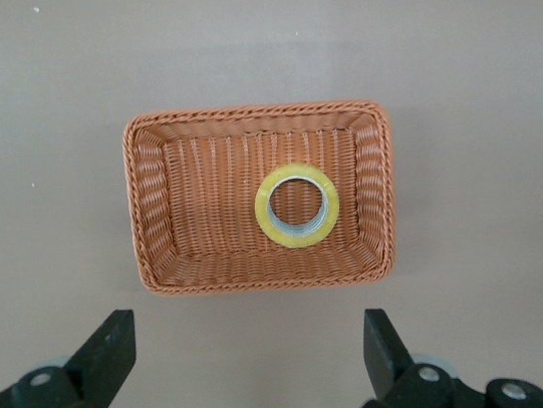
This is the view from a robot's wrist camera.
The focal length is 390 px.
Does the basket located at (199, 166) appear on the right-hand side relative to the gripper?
no
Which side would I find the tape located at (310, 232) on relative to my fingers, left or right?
right
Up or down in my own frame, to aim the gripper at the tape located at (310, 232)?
down
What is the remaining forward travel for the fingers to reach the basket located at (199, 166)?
around 0.391 m
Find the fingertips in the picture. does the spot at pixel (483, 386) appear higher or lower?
lower
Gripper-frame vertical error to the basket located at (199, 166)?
0.035 m up
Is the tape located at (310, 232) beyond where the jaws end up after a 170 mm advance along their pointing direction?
yes
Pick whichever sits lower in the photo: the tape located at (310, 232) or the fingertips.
the fingertips
